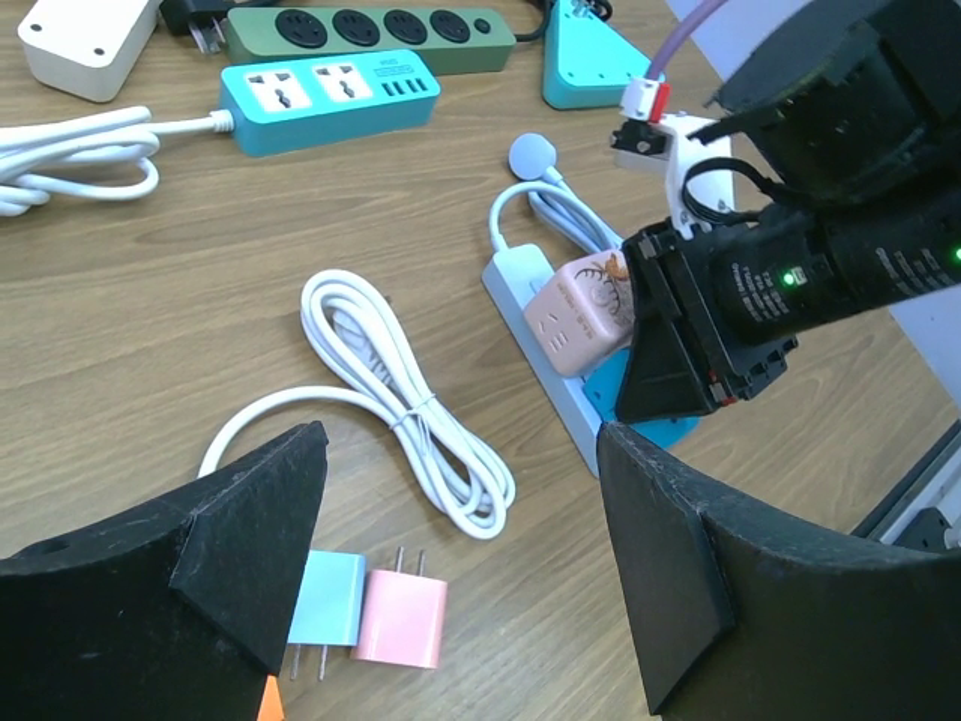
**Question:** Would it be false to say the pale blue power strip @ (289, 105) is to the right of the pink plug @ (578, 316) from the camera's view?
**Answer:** Yes.

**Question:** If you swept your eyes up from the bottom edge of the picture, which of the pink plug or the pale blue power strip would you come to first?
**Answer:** The pink plug.

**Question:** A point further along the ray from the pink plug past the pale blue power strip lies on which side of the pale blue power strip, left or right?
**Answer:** Left.

